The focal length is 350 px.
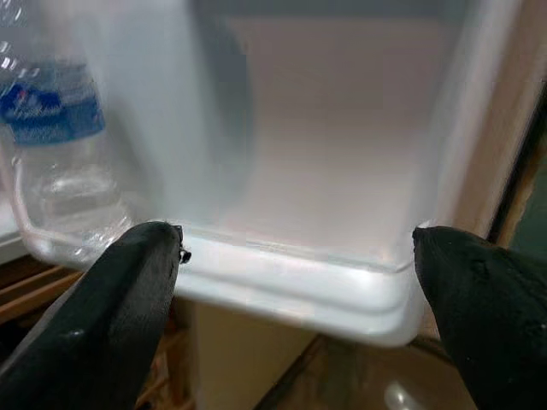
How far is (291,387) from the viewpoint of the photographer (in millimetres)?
891

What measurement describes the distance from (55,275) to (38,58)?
224 millimetres

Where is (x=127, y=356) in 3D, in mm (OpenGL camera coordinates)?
(-28, -30, -67)

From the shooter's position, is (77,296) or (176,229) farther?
(176,229)

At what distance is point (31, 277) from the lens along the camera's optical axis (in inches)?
13.54

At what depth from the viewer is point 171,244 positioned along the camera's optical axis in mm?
91

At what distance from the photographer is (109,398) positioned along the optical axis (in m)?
0.061

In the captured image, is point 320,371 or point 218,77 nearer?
point 218,77

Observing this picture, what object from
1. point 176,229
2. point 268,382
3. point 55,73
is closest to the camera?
point 176,229

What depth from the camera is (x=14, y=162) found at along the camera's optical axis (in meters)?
0.240

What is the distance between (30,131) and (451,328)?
0.255m

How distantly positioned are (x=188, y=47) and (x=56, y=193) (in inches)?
5.55

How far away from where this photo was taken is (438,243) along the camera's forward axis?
0.285 ft

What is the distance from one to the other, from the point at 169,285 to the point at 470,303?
7.1cm

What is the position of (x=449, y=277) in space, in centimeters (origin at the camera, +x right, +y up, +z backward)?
(4.1, -1.8, -8.1)

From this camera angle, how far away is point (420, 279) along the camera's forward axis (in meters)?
0.099

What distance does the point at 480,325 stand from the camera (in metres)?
0.071

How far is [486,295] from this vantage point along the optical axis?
69 millimetres

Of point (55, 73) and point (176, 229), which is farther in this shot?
point (55, 73)

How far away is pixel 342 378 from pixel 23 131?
35.41 inches

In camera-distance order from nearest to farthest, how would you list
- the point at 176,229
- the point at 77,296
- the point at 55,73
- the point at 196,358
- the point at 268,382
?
the point at 77,296 → the point at 176,229 → the point at 55,73 → the point at 196,358 → the point at 268,382

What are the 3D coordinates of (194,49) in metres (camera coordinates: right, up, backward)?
(-0.055, 0.105, -0.239)
